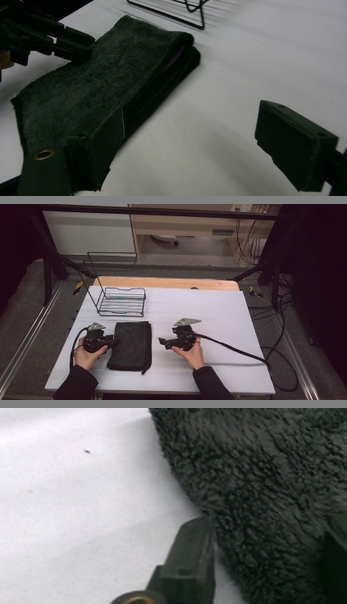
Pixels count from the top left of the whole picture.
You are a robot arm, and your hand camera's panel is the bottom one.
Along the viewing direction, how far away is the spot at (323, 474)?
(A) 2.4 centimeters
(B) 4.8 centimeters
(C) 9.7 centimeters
(C) 9.7 centimeters
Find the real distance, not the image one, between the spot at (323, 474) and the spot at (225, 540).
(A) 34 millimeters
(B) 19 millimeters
(A) 34 millimeters
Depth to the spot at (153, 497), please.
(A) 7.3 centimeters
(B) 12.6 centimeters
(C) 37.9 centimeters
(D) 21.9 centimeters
(B) 12.6 centimeters
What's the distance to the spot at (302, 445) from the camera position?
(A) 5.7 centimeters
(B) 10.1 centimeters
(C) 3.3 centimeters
(B) 10.1 centimeters
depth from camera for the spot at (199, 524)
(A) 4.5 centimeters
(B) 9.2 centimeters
(B) 9.2 centimeters
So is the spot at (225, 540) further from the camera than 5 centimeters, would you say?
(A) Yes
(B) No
(A) Yes
